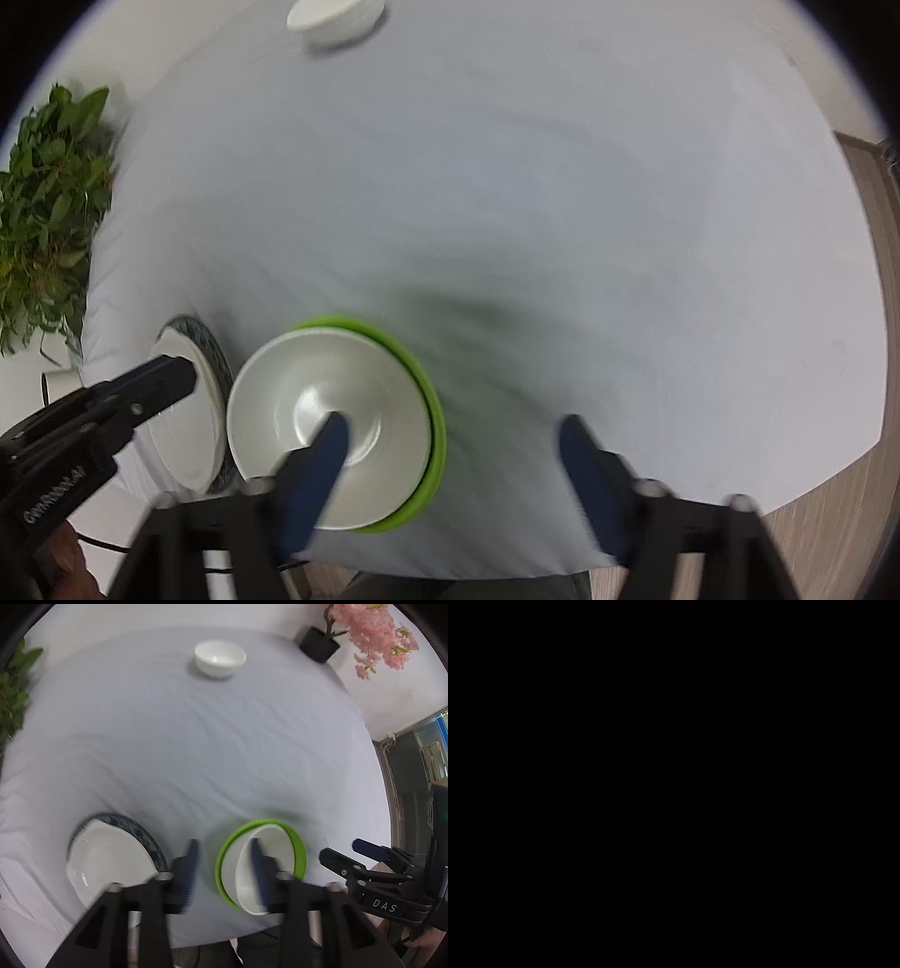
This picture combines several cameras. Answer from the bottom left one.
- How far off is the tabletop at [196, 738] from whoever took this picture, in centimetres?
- Around 24.0 centimetres.
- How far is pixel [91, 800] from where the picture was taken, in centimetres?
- 19.3 centimetres from the camera.
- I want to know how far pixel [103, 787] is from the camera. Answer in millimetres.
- That's 201 millimetres.
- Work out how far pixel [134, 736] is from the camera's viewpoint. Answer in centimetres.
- It's about 22.2 centimetres away.
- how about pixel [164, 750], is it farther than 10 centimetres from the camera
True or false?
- True
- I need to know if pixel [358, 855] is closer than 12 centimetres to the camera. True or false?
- False
